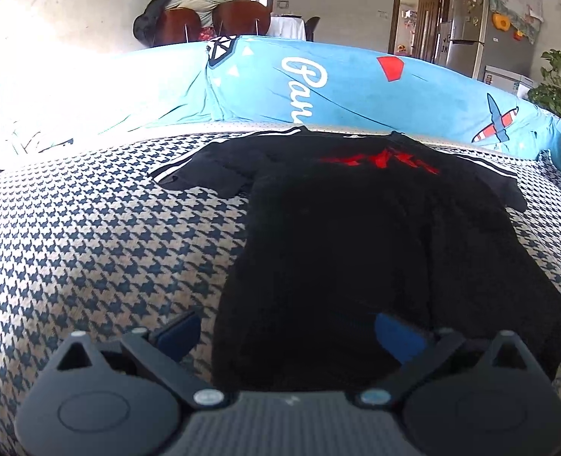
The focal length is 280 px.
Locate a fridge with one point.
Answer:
[471,28]

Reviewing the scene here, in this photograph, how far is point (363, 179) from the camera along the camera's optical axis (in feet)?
1.026

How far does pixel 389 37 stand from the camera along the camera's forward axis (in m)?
3.145

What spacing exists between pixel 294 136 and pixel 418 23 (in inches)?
188.94

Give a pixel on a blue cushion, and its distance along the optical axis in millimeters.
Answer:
(362,89), 467 millimeters

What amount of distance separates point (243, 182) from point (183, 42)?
1675mm

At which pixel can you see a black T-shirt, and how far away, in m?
[362,229], 0.245 m

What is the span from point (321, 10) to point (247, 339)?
14.106ft

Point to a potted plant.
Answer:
[558, 81]

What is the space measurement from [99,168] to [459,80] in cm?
71.3

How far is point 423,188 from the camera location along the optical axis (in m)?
0.304

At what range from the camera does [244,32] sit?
1386 mm

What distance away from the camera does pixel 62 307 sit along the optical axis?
0.591 feet

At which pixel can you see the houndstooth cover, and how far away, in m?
[97,244], 0.245 m

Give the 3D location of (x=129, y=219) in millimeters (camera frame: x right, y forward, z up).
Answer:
(-164, 276, 11)

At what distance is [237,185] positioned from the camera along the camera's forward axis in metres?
0.288

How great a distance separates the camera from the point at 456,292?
0.196 m

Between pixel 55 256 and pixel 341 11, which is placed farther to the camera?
pixel 341 11

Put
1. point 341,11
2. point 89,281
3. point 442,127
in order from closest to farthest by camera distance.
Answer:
point 89,281 → point 442,127 → point 341,11

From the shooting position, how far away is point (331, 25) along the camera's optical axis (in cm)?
315.2

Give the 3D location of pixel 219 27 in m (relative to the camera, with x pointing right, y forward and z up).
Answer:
(-0.386, 1.393, 1.248)

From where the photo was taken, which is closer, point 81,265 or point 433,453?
point 433,453
